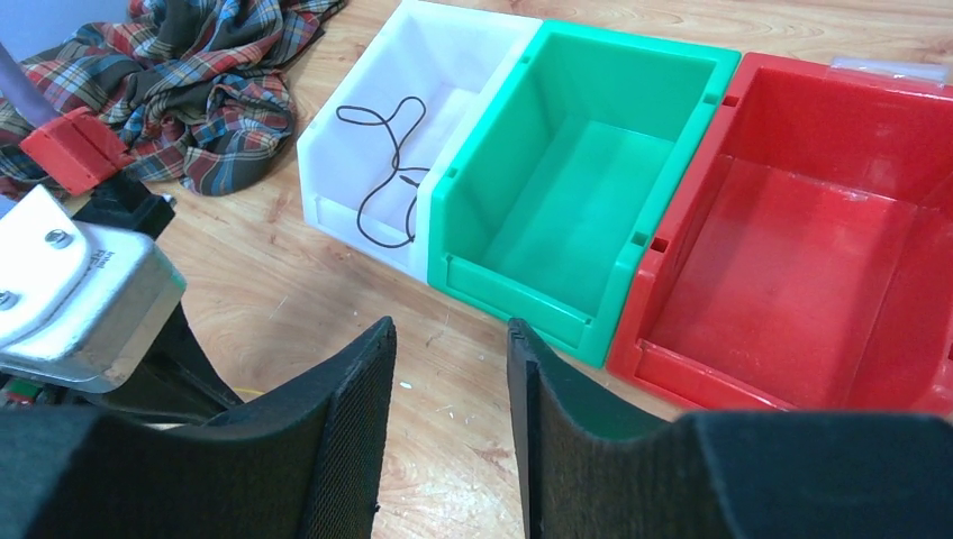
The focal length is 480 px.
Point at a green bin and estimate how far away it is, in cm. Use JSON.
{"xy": [557, 185], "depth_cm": 34.5}
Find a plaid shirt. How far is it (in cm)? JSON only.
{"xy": [177, 75], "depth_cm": 43.5}
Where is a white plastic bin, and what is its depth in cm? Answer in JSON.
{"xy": [445, 51], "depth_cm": 37.6}
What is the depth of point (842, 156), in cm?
26.6
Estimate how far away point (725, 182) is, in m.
0.307
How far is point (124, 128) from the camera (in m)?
0.460
